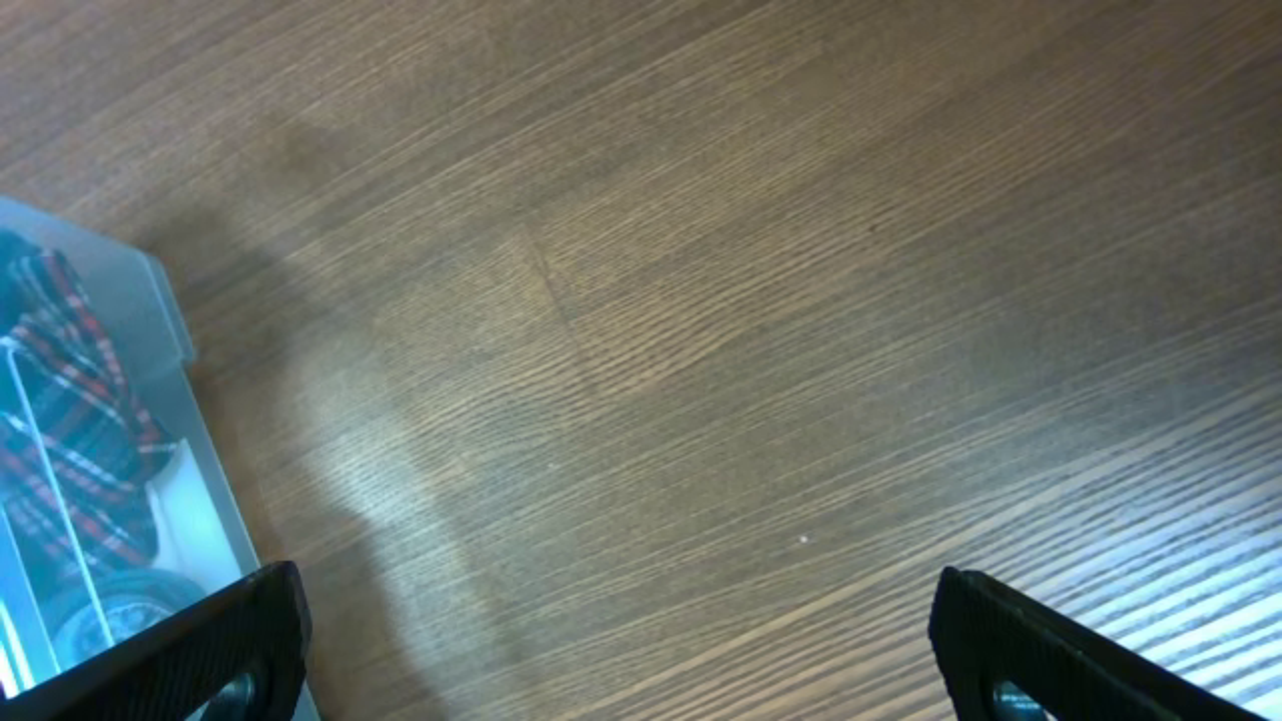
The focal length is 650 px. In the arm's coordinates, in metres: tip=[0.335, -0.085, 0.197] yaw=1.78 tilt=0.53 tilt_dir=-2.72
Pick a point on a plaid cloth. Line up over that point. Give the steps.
Plaid cloth: pixel (109, 443)
Spot straight below the gripper: (692, 473)
Gap right in the picture ~ -0.250 m
Gap up in the picture ~ 0.011 m
Picture right, in the arm's axes = (cos(yaw), sin(yaw)) = (cos(1.78), sin(1.78)) = (-0.208, 0.978)
Picture up, in the arm's axes = (-sin(yaw), cos(yaw)) = (-0.978, -0.208)
Move = gap right * picture right + gap up * picture up = -0.250 * (-0.208, 0.978) + 0.011 * (-0.978, -0.208) = (0.041, -0.247) m
New position = tip + move = (0.335, -0.085) + (0.041, -0.247) = (0.376, -0.332) m
Distance to move = sqrt(0.041**2 + (-0.247)**2) = 0.250 m
Lined up to begin with (within 0.02 m)? 0.250 >= 0.02, so no
